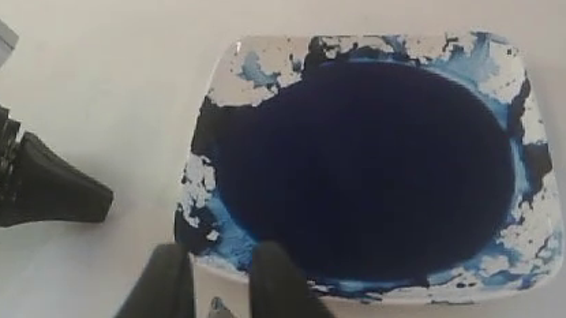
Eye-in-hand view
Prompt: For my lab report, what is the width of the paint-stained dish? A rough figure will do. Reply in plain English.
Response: Around 24 centimeters across.

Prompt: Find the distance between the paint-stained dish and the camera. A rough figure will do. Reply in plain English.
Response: 47 centimeters.

